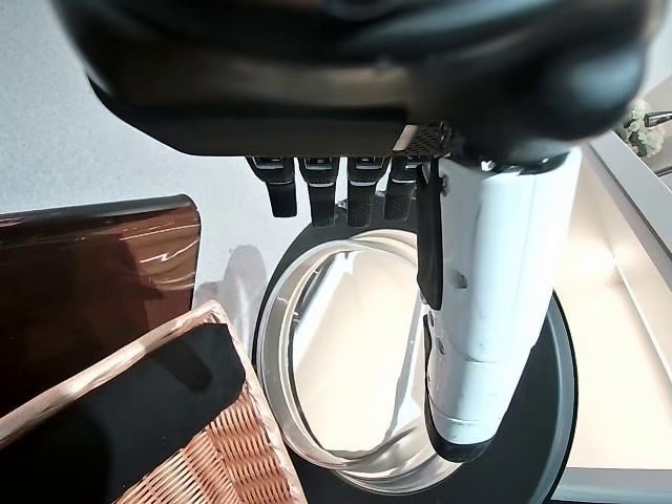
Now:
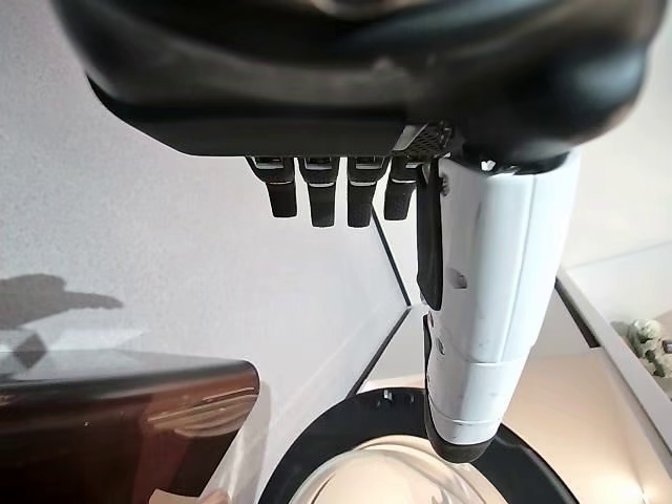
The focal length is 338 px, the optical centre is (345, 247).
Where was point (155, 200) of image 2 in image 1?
[55, 75]
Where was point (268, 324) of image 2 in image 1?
[238, 191]
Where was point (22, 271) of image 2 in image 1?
out of view
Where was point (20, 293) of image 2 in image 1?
out of view
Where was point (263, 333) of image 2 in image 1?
[235, 200]
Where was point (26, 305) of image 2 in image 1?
out of view
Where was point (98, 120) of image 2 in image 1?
out of view
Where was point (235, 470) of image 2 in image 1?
[245, 317]
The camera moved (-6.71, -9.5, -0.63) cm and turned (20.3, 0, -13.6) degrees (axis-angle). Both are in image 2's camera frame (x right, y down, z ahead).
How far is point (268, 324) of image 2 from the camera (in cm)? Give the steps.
In image 1: (238, 191)
Lens distortion: small
Corrected for the turn = (238, 191) rotated by (-20.3, 0, 13.6) degrees = (241, 287)
Disparity in y = 287 − 324 = -37 px
Pixels from centre = 287 − 247 = 40 px
Depth = (focal length × move down − pixels from centre × move ahead) / disparity = (338 × (-9.5) − 40 × (-0.63)) / (-37) = (-3211 − (-25.2)) / (-37) = -3185.8 / (-37) = 86.1 cm
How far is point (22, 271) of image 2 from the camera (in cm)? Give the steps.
In image 1: out of view, so can't triangulate
Depth by eye ≈ 47.0 cm
